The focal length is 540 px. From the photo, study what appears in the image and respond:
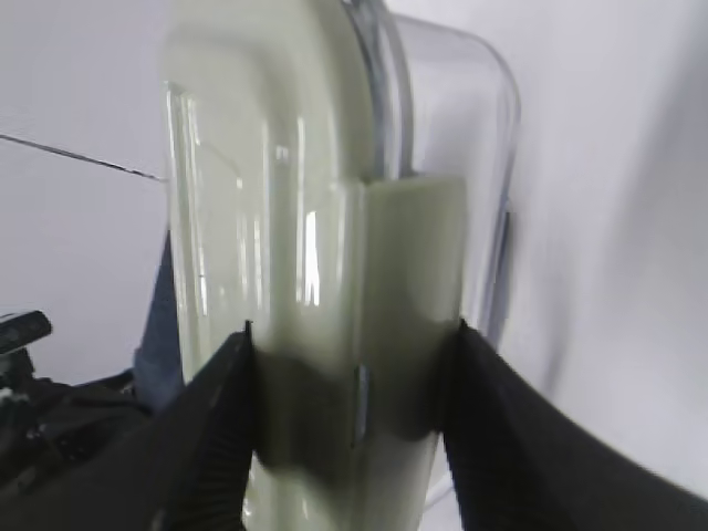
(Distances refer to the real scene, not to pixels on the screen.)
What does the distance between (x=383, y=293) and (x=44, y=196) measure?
724 millimetres

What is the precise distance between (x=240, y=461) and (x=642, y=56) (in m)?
0.323

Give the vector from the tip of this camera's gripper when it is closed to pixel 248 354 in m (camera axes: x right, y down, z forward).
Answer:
(-0.019, -0.005, -0.018)

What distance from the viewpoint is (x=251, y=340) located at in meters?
0.108

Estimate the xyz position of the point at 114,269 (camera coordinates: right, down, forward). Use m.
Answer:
(-0.326, 0.032, 0.736)

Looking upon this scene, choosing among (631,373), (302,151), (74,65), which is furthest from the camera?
(74,65)

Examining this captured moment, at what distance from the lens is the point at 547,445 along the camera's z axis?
2.91 inches

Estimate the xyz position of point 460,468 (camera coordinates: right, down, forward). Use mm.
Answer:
(19, 42, 102)

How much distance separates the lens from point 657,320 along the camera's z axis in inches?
10.70

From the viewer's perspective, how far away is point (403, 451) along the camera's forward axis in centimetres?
10.3

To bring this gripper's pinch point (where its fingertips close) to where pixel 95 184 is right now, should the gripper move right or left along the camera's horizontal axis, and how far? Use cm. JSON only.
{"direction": "left", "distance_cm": 33.4}

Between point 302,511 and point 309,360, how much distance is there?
0.037m

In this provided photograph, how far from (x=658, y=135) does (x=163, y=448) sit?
0.304 m

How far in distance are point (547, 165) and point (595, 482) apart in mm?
322

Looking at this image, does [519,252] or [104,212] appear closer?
[519,252]

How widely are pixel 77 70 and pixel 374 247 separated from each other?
704 mm

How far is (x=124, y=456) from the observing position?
72 millimetres

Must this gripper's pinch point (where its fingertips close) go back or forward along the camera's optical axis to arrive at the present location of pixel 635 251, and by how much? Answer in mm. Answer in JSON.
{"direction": "forward", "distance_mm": 170}

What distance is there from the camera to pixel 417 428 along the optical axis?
4.11 inches

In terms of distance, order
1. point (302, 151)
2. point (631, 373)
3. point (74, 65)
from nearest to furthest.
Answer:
point (302, 151)
point (631, 373)
point (74, 65)

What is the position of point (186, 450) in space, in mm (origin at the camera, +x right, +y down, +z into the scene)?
(-23, 27, 73)

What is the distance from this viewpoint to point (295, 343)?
9.6 cm

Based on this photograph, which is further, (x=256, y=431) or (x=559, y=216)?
(x=559, y=216)

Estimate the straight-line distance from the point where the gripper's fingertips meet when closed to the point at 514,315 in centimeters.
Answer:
25.6

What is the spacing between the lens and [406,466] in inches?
4.14

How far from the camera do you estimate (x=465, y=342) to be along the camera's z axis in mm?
106
